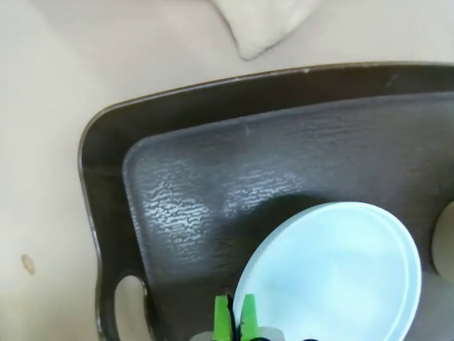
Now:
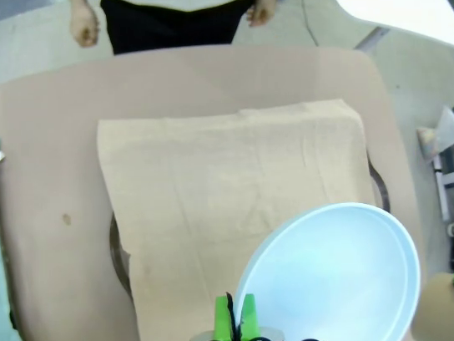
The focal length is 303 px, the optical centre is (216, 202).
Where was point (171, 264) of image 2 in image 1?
out of view
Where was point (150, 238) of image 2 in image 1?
hidden
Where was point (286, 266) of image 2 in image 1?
moved
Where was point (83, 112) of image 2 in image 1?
[71, 47]
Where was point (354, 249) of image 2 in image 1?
moved
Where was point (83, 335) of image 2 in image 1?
out of view
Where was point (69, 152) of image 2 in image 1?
[45, 137]
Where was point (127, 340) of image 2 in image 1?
out of view
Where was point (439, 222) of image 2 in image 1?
out of view
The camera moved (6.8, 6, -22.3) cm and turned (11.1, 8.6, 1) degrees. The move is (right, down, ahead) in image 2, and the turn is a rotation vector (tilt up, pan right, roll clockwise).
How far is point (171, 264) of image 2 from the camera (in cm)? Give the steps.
Match in image 1: out of view, so can't triangulate
Depth by eye ≈ 38.7 cm
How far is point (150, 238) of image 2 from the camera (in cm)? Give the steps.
Match in image 1: hidden, so can't triangulate
Depth by eye ≈ 38.0 cm
